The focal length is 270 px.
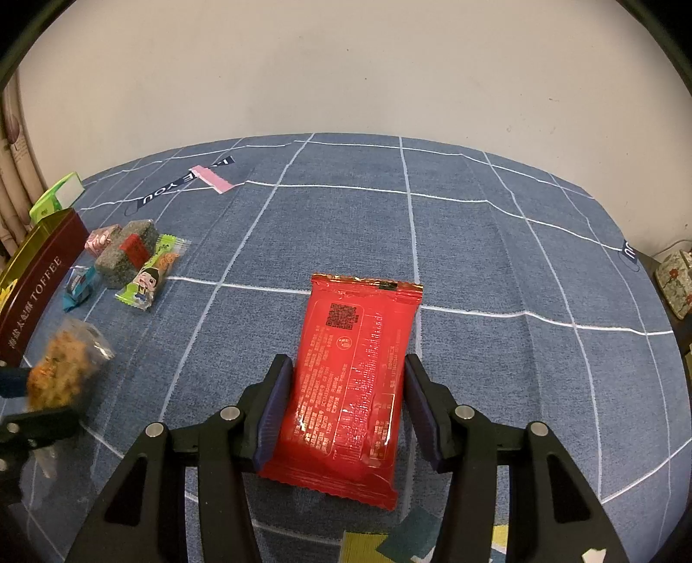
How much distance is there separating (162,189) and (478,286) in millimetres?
359

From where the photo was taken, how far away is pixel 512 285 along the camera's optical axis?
0.518 feet

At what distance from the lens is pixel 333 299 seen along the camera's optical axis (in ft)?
0.440

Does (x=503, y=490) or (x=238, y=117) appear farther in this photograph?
(x=238, y=117)

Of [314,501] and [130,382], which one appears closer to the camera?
[314,501]

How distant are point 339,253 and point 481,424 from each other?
13.6cm

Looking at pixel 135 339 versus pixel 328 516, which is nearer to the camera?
pixel 328 516

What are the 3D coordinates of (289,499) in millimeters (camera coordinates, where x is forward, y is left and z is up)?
(86, 23, -86)

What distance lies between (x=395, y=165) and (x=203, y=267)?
0.219 m

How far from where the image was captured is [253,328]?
140 mm

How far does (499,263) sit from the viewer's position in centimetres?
17.0

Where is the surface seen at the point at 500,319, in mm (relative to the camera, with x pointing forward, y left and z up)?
(141, -94, -16)

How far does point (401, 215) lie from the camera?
0.202m

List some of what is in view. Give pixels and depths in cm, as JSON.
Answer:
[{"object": "desk", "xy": [519, 282], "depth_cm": 15.9}, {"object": "red packet", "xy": [350, 386], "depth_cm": 10.5}]

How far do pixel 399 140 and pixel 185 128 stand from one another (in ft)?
1.204

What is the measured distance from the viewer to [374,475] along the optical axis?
86 mm

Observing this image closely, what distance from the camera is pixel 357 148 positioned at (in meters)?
0.293

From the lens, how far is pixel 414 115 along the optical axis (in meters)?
0.301
